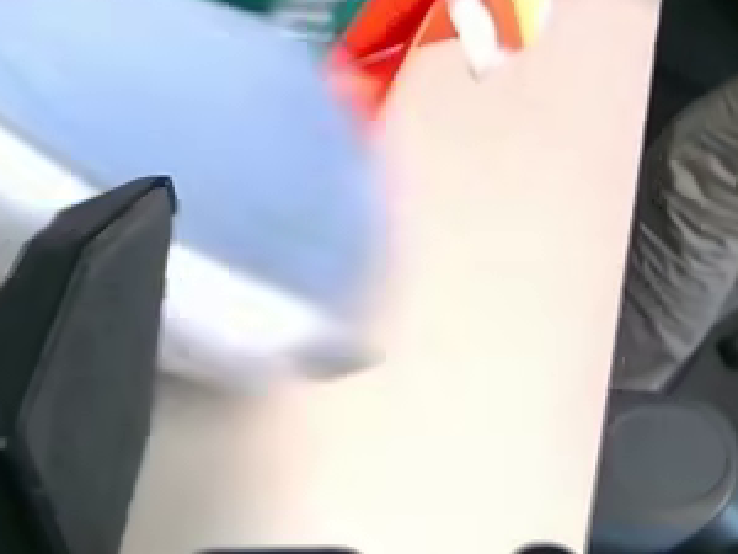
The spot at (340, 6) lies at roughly 7.8 inches from the camera.
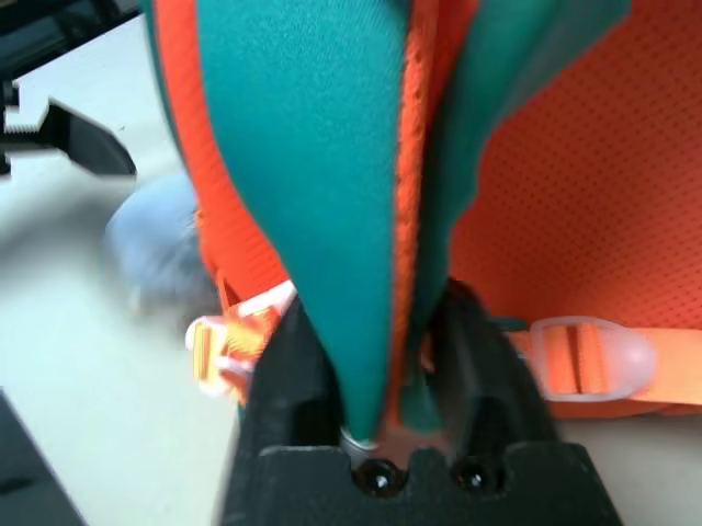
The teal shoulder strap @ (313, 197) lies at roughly 2.9 inches from the camera.
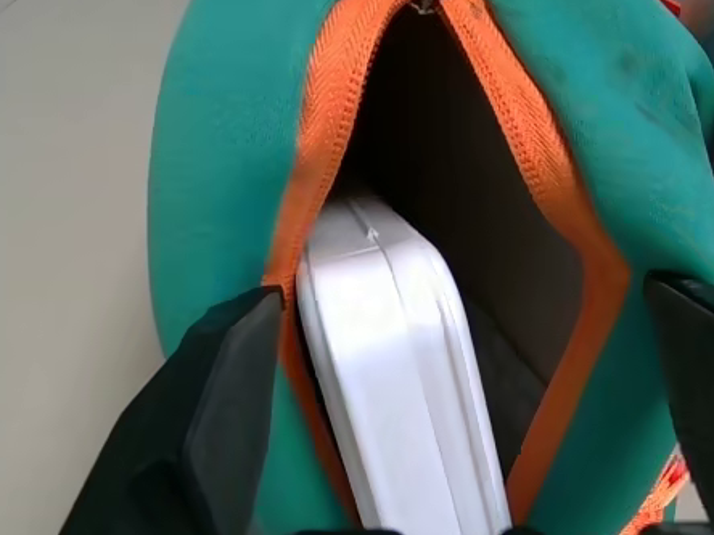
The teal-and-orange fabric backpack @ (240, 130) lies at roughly 4.9 inches from the camera.
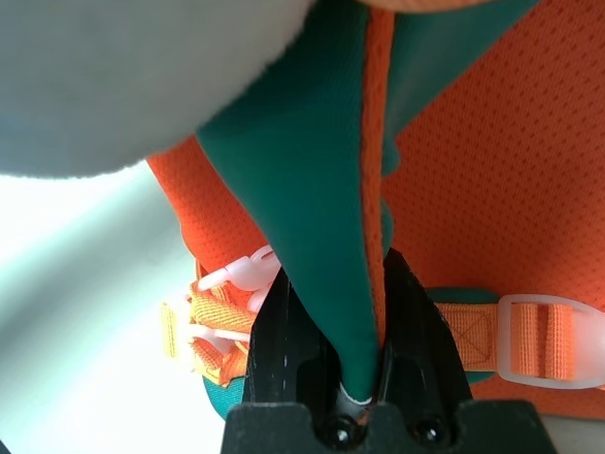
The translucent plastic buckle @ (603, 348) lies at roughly 4.7 inches from the camera.
